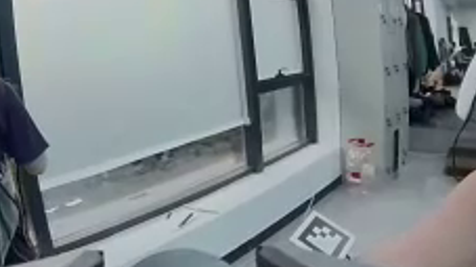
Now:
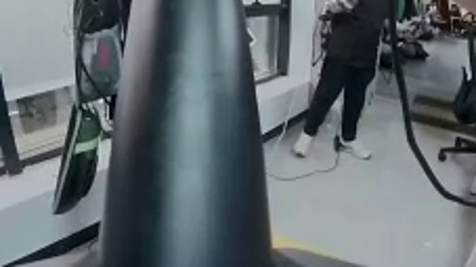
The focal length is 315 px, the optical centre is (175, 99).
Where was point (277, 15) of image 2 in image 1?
[302, 84]
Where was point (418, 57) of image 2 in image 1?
[447, 106]
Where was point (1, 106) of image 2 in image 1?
[35, 195]
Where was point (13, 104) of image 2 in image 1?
[48, 193]
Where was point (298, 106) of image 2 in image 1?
[330, 174]
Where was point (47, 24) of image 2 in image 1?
[78, 116]
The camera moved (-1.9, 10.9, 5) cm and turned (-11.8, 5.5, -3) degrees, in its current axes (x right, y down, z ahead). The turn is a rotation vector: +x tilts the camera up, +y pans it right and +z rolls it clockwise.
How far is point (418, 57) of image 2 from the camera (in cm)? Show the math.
Same point in image 1: (447, 106)
Lens distortion: too large to triangulate
Depth by eye ~ 417.9 cm
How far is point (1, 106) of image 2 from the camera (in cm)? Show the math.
Same point in image 1: (35, 195)
Lens distortion: too large to triangulate
Depth by eye ~ 141.7 cm
